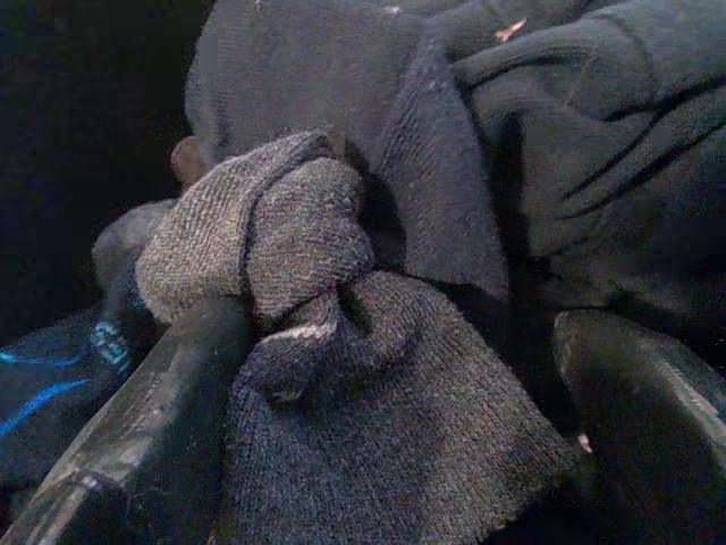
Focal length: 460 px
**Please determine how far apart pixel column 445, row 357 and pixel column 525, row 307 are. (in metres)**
0.036m

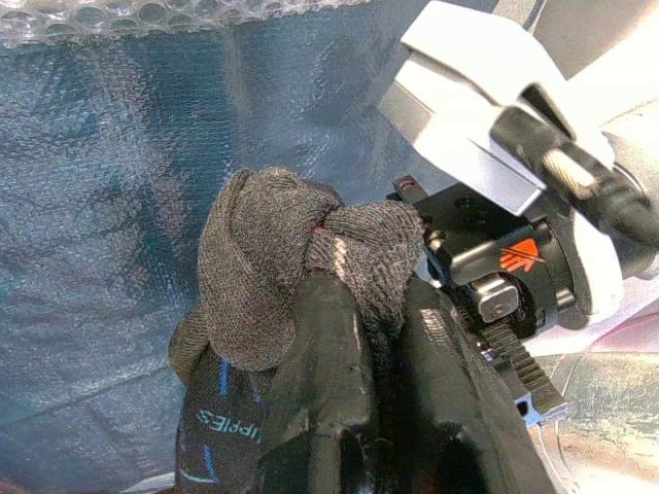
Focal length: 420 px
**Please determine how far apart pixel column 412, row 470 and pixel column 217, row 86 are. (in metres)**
0.153m

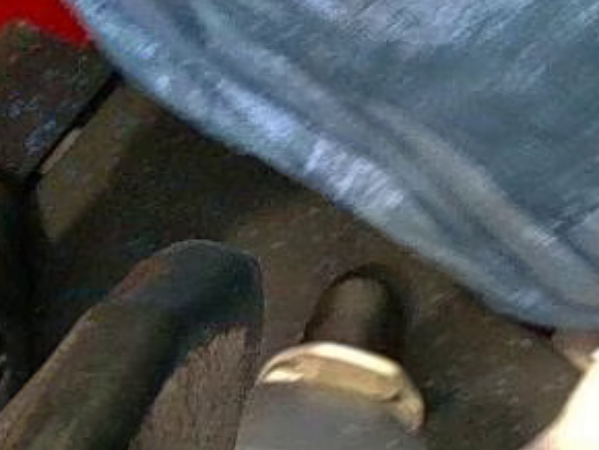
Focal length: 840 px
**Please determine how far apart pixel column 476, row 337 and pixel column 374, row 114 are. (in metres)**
0.388m

